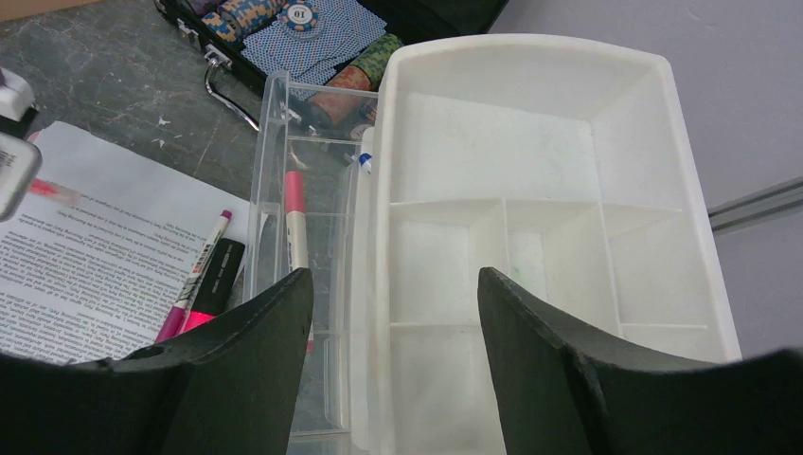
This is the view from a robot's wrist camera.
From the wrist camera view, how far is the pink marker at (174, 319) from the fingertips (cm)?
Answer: Estimated at 29.8 cm.
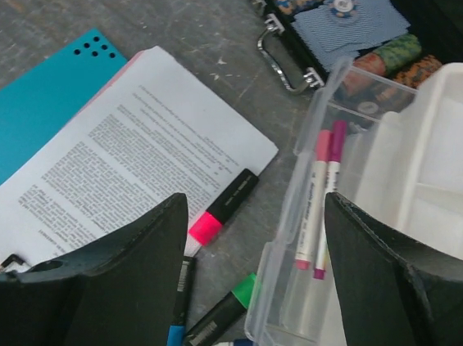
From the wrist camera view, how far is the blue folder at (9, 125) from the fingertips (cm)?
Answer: Estimated at 39.5 cm.
